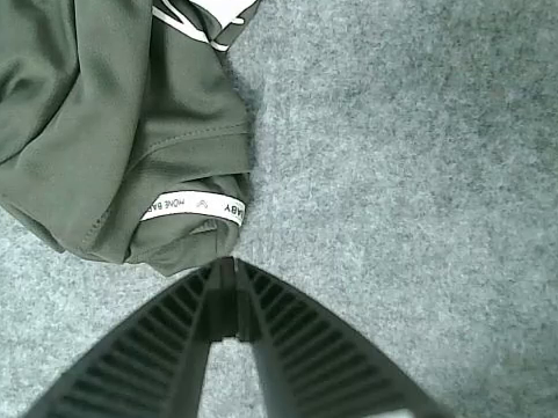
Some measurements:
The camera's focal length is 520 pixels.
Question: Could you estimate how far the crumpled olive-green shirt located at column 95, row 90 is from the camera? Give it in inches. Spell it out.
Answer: eight inches

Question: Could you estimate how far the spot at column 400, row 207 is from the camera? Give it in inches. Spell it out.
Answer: ten inches

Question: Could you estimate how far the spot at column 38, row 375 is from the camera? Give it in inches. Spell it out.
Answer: eleven inches

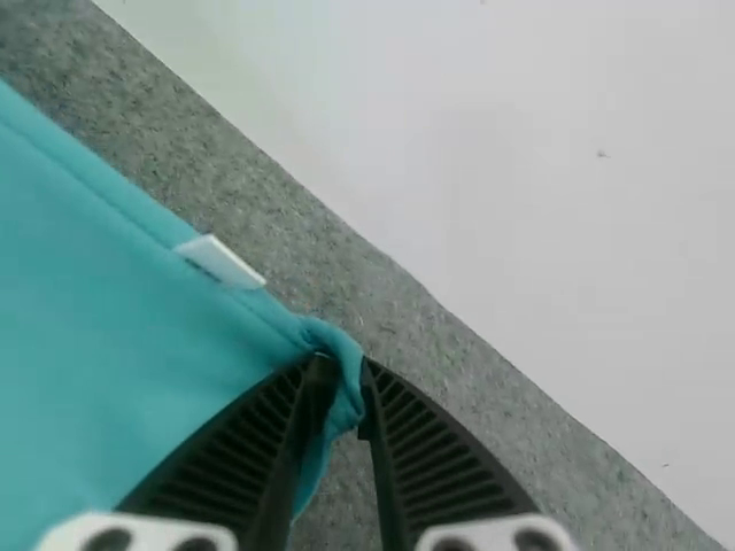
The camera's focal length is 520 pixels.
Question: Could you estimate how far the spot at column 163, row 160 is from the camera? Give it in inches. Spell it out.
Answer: nine inches

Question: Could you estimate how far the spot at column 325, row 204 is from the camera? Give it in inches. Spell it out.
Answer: eleven inches

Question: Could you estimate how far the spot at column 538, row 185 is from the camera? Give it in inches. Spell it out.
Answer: eleven inches

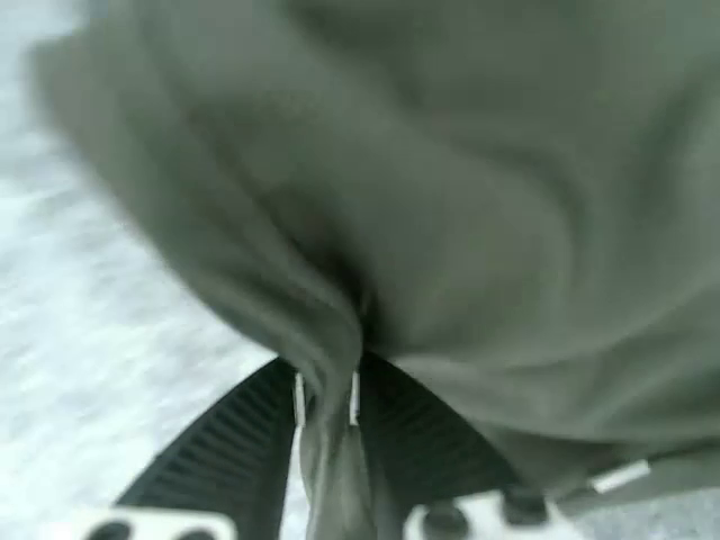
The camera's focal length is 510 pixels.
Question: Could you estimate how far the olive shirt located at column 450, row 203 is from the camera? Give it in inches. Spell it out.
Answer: four inches

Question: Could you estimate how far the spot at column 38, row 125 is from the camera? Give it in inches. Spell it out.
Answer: three inches

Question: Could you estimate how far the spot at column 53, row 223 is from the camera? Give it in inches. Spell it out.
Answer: four inches

